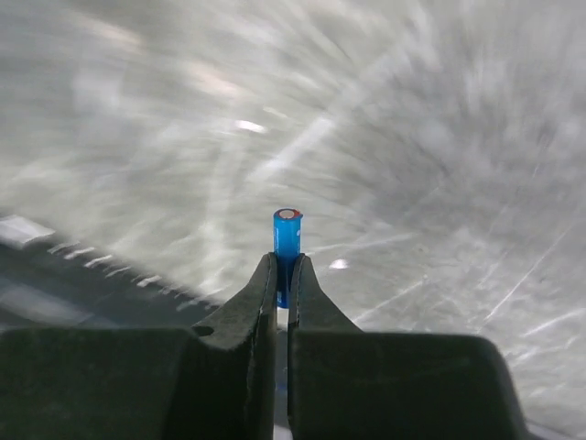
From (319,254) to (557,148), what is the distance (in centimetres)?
15.0

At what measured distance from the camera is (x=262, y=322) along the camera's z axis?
0.263ft

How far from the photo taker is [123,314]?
0.920 feet

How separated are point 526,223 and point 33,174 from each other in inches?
12.17

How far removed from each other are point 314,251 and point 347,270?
0.027m

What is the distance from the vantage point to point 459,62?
177 mm

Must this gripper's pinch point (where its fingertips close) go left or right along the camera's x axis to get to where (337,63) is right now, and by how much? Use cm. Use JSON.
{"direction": "right", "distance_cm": 2.4}

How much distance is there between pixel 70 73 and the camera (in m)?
0.193

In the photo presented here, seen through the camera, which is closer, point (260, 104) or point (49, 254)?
point (260, 104)

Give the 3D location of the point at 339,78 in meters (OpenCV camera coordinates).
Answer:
(0.020, -0.072, 0.185)

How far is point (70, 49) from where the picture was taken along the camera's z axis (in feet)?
0.613

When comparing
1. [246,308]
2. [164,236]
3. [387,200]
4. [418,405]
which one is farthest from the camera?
[164,236]

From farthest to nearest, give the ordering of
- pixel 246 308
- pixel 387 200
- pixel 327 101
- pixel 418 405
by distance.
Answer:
1. pixel 387 200
2. pixel 327 101
3. pixel 246 308
4. pixel 418 405

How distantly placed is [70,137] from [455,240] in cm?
24.4

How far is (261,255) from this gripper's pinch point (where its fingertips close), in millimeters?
98

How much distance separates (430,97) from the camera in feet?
0.612

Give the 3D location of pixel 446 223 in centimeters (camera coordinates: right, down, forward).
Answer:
(9.1, 0.3, 22.2)

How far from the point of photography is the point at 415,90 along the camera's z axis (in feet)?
0.608

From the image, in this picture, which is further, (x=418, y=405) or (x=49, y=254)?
(x=49, y=254)

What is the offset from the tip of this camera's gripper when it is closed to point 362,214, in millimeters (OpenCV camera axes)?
(44, -20, 75)

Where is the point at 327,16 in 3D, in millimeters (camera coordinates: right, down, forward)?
(13, -97, 171)

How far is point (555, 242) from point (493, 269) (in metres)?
0.040

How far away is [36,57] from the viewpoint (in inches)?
7.49

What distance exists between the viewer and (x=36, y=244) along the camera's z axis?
0.830ft

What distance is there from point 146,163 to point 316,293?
16.1cm

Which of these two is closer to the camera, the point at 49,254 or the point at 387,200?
the point at 387,200

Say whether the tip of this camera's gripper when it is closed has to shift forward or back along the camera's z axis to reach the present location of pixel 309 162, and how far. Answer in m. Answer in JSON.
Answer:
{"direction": "forward", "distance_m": 0.060}
